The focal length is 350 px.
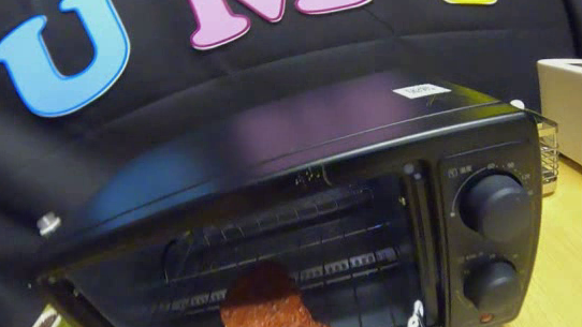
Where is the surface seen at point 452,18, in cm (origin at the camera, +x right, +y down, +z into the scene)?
(32.3, -37.5, 62.9)

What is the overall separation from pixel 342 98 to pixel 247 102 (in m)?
0.434

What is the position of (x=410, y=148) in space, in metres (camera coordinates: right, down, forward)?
(0.052, -0.009, 0.148)

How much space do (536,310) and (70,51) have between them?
87.8 centimetres

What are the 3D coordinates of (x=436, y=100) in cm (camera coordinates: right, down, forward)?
(8.2, -4.6, 19.0)

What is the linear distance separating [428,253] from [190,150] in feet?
0.636

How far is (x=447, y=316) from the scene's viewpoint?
186mm

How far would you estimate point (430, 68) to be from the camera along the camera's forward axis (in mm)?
661

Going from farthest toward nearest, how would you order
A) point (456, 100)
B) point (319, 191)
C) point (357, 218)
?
point (357, 218) > point (456, 100) > point (319, 191)

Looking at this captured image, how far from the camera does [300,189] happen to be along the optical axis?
0.156 metres

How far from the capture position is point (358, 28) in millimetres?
636

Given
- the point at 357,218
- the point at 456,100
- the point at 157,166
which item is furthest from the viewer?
the point at 357,218

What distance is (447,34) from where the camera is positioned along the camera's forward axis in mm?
640

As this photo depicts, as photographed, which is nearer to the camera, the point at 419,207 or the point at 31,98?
the point at 419,207

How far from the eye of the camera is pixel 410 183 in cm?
15.6

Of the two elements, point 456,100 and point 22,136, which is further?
point 22,136

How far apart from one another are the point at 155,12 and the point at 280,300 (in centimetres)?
66.2

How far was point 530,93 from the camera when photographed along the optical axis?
0.684 meters

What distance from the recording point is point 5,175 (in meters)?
0.630

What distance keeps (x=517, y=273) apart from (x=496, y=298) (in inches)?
0.84

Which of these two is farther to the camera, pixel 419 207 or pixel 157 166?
pixel 157 166

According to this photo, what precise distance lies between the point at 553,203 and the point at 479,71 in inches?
17.67

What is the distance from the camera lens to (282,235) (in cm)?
36.1
